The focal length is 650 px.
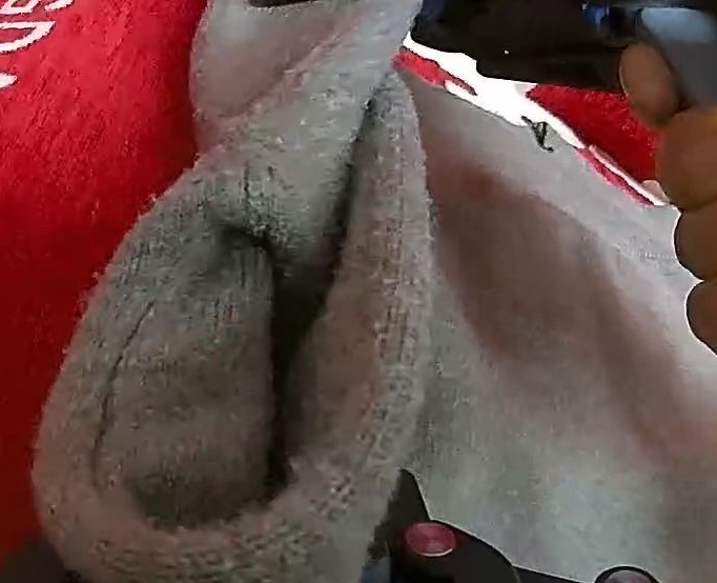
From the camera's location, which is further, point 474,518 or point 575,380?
point 575,380

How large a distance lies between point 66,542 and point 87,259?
0.113 meters

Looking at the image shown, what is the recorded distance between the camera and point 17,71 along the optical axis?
19.8cm

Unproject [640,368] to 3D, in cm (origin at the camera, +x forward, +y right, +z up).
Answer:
(24.7, 11.6, -3.2)

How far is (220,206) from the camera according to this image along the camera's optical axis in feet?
0.297

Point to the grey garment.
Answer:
(260, 329)

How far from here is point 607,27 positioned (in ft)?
0.585

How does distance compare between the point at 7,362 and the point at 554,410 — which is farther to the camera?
the point at 554,410

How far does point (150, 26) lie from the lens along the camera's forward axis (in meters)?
0.245

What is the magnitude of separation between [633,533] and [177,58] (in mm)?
247

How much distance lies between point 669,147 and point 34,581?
14.4cm

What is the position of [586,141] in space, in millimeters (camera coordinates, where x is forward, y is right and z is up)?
(436, 165, 103)

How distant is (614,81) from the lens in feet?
0.646

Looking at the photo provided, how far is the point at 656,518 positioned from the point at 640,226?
0.188 metres

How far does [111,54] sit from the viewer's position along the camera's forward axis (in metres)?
0.223

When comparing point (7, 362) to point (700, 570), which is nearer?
point (7, 362)

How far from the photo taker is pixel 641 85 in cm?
13.8

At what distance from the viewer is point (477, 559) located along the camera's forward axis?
0.270 feet
